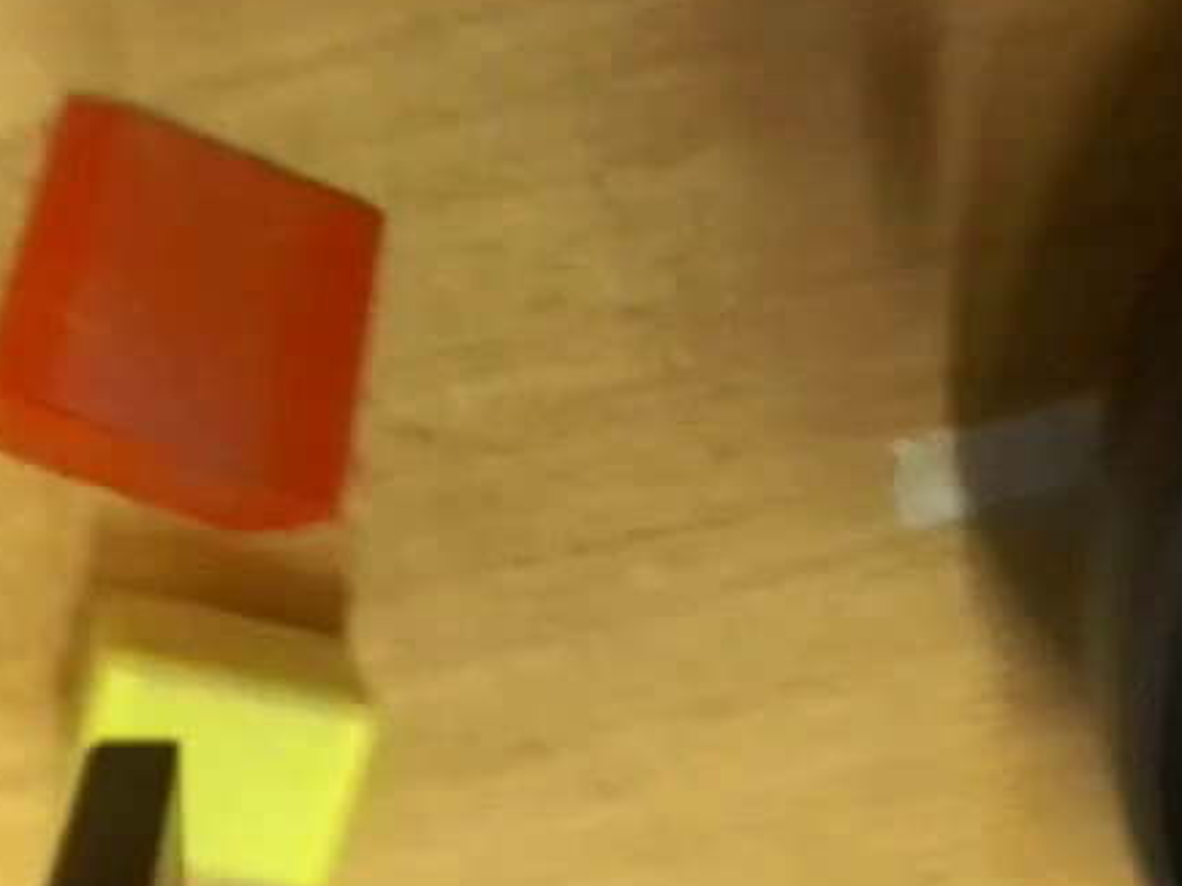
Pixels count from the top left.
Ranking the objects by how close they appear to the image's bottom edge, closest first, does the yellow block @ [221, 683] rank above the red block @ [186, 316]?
yes
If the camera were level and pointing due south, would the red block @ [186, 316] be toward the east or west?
east
